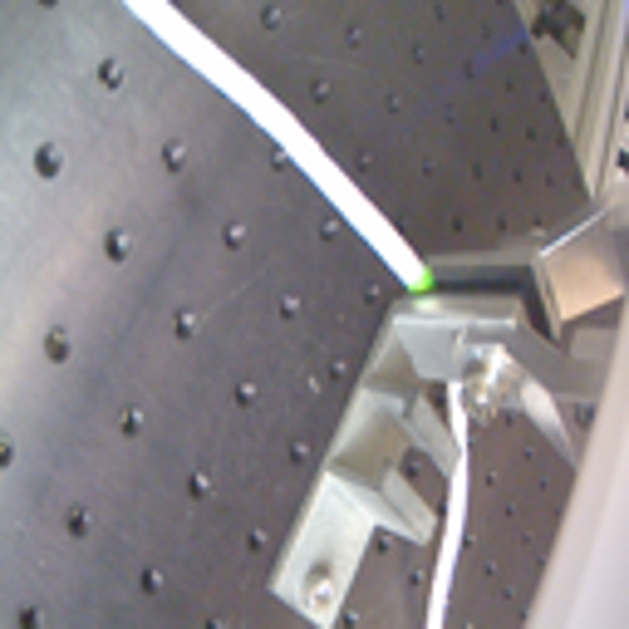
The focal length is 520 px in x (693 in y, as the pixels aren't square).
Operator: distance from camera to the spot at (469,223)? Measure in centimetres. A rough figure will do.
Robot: around 21 centimetres
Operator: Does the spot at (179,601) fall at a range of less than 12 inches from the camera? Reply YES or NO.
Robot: YES
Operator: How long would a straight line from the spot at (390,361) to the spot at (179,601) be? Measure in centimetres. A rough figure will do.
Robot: around 9 centimetres
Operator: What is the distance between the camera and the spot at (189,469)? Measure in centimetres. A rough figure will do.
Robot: around 14 centimetres
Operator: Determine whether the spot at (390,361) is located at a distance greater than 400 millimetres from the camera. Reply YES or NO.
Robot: NO
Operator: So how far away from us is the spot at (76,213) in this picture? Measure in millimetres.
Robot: around 120 millimetres
